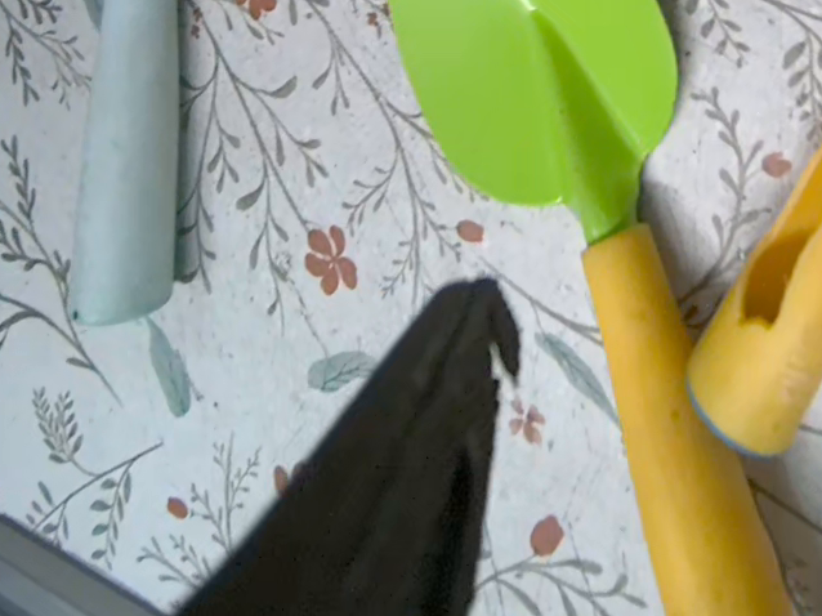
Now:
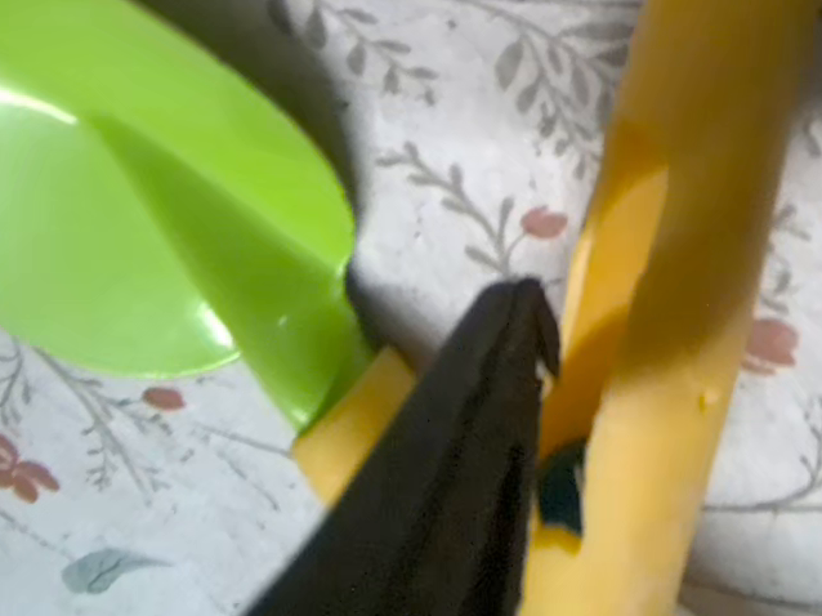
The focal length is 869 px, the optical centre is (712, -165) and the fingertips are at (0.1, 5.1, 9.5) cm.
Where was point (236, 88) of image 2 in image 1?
[651, 13]
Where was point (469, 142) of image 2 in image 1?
[751, 97]
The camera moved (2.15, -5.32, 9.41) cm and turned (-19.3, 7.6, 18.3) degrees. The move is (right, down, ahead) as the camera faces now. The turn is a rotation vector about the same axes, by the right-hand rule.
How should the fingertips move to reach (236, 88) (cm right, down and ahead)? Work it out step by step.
In image 1: (651, 13)
Lens distortion: small
Without the rotation = (651, 13) rotated by (19.3, -7.6, -18.3) degrees = (549, -249)
Shift in y = -249 - 88 = -337 px
Pixels from centre = -249 - (-165) = -84 px
Depth = (focal length * move down - pixels from centre * move ahead) / shift = (869 * (-5.32) - (-84) * 9.41) / (-337) = (-4623.08 - (-790.44)) / (-337) = -3832.64 / (-337) = 11.4 cm
Right of the camera ≈ -6.2 cm
Down from the camera ≈ 3.1 cm
Offset = (right, down, depth) - fingertips = (-6.2, 3.1, 11.4) - (0.1, 5.1, 9.5) = (-6.3, -2.0, 1.9) cm
Would closing now pinch that exact spot? no
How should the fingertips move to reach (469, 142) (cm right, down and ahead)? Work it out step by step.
In image 1: (751, 97)
Lens distortion: small
Without the rotation = (751, 97) rotated by (19.3, -7.6, -18.3) degrees = (669, -205)
Shift in y = -205 - 142 = -347 px
Pixels from centre = -205 - (-165) = -40 px
Depth = (focal length * move down - pixels from centre * move ahead) / shift = (869 * (-5.32) - (-40) * 9.41) / (-347) = (-4623.08 - (-376.4)) / (-347) = -4246.68 / (-347) = 12.2 cm
Right of the camera ≈ -3.4 cm
Down from the camera ≈ 4.0 cm
Offset = (right, down, depth) - fingertips = (-3.4, 4.0, 12.2) - (0.1, 5.1, 9.5) = (-3.5, -1.1, 2.7) cm
Would closing now pinch that exact spot? no
